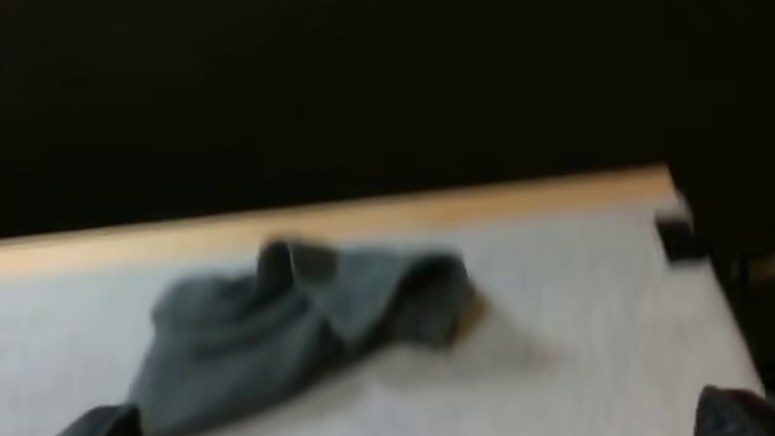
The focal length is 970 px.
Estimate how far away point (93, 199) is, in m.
1.340
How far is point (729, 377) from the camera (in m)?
0.632
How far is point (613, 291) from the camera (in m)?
0.748
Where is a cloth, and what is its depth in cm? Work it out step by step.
Location: (242, 342)
Opposite edges: (141, 372), (457, 259)
Apparent size = √((457 − 141)² + (372 − 259)²) = 336 px
Real size ≈ 24.8 cm
Distance from the camera = focal length × real size / apparent size = 970 × 24.8 / 336 = 71.6 cm
